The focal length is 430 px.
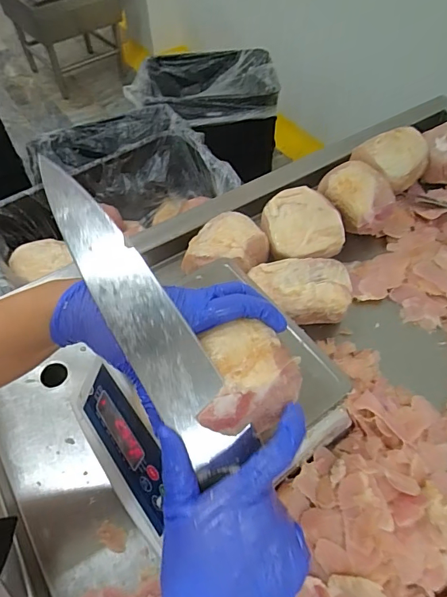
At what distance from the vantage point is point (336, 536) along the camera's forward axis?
0.42 meters

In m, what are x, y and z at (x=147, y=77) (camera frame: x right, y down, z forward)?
(-0.306, -0.885, 1.731)

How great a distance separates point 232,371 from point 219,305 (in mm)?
52

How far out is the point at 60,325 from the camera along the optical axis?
307 mm

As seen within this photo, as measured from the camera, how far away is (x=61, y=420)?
21.38 inches

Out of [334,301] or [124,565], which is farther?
[334,301]

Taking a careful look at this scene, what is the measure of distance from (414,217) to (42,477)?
26.95 inches

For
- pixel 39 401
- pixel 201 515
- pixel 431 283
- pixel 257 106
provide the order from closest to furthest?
pixel 201 515 → pixel 39 401 → pixel 431 283 → pixel 257 106

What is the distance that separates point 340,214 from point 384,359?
23.7 centimetres

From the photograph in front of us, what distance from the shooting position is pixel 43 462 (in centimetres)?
51.0

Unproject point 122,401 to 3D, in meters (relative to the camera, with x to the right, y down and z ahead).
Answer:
(-0.105, 0.106, 0.447)

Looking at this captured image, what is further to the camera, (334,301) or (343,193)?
(343,193)

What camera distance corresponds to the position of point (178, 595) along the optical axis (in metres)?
0.26

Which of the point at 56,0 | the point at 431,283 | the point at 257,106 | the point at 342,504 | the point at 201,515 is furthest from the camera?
the point at 56,0

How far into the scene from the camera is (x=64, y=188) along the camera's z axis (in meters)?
0.28

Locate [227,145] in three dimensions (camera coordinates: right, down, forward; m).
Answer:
(0.015, -0.622, 1.751)

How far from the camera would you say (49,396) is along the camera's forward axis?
1.837 feet

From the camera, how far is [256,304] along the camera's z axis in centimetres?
32.4

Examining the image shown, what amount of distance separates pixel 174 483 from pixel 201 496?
1.9cm

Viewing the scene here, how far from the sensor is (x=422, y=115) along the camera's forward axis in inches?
34.39

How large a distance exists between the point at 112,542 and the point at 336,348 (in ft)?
1.19

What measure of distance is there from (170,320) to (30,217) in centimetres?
79.8
